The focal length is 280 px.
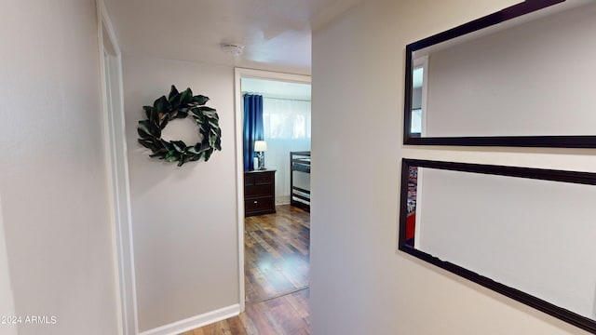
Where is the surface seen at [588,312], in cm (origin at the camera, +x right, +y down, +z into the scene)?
(64, 32, 61)

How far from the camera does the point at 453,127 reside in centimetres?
86

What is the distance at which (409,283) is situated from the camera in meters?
1.03

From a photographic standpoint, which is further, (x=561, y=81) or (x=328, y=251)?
(x=328, y=251)

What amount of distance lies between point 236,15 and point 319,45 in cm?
44

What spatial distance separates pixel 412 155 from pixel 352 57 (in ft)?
1.80

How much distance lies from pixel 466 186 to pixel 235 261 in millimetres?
2115

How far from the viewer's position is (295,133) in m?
6.19

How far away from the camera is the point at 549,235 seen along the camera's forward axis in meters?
0.67

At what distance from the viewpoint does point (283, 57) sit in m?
2.03

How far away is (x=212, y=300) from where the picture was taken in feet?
7.90

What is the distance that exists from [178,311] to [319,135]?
1.92 meters

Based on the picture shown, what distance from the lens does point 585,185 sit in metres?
0.61

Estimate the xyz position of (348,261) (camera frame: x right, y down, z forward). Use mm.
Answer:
(245, 456, 1335)

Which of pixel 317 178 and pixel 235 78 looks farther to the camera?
pixel 235 78

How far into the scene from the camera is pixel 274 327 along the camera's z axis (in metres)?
2.30

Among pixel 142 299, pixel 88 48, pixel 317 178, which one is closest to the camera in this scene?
pixel 88 48

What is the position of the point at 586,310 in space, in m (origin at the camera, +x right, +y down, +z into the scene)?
(0.64, 0.32, 0.62)

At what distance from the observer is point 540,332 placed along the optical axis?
0.69 metres

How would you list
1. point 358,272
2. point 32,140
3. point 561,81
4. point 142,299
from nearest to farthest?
point 32,140, point 561,81, point 358,272, point 142,299

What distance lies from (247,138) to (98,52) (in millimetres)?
4415

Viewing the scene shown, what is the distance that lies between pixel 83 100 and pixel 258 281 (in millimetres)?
2626
